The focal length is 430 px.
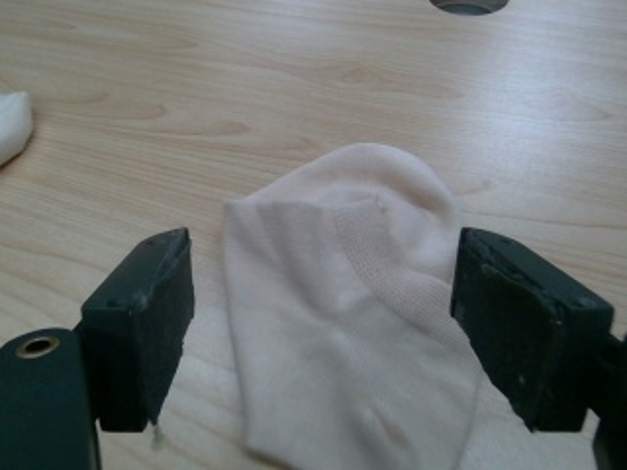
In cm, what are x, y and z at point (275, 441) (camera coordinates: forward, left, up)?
(13.1, 1.2, -6.4)

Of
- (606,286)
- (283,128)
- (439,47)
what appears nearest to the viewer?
(606,286)

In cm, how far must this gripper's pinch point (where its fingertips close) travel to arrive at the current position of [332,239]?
5.4

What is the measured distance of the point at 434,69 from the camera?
0.238 meters

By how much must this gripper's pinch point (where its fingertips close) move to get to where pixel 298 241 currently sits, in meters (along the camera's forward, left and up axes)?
(0.055, 0.008, 0.004)

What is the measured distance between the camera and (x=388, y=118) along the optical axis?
215mm

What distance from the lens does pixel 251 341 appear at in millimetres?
150

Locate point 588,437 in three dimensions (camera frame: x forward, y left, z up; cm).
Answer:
(12.3, -7.7, -5.7)

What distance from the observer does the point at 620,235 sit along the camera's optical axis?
17.0 centimetres

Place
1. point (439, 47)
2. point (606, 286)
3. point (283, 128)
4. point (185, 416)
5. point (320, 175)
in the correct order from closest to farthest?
point (185, 416), point (606, 286), point (320, 175), point (283, 128), point (439, 47)

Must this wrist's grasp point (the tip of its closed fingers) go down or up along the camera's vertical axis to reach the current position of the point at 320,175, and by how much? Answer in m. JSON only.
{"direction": "up", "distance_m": 0.033}

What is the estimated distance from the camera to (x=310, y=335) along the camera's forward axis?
150mm

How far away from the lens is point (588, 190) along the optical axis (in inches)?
7.23

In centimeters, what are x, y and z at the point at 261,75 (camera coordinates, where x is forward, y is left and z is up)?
(24.2, 3.0, 9.1)

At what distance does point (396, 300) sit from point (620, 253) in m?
0.088

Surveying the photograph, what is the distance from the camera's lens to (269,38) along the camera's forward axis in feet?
0.870

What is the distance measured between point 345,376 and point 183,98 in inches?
6.86

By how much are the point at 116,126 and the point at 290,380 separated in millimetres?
165

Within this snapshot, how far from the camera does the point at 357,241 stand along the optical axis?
167mm

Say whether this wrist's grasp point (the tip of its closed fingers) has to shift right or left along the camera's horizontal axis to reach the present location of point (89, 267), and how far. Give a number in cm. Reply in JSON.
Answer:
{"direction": "left", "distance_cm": 9.5}

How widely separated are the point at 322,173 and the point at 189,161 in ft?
0.215

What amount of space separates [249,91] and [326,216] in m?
0.103

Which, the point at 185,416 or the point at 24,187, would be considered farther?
the point at 24,187

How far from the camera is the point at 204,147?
0.685ft

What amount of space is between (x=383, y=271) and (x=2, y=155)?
19.3 centimetres

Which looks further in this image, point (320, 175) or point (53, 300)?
point (320, 175)

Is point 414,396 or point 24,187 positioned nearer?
point 414,396
